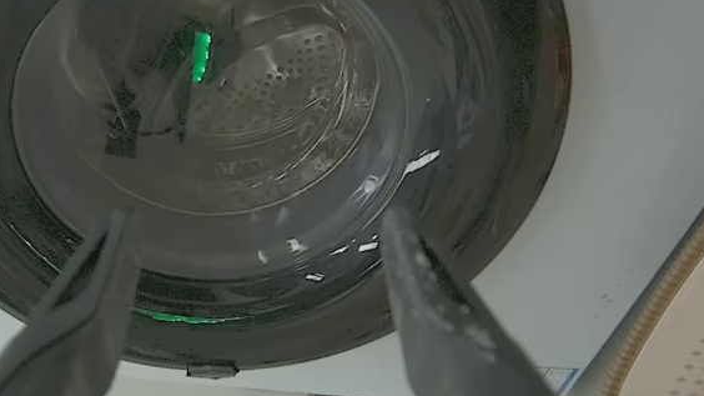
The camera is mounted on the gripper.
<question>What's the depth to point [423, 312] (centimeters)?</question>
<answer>9.1 cm.</answer>
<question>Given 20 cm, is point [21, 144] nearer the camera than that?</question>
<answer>No.</answer>
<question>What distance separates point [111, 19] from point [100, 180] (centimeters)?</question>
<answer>14.6 cm.</answer>
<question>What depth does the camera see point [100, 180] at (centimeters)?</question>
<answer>50.5 cm.</answer>
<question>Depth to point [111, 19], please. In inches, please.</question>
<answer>16.9 in.</answer>
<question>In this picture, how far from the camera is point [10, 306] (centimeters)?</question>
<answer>49.9 cm.</answer>
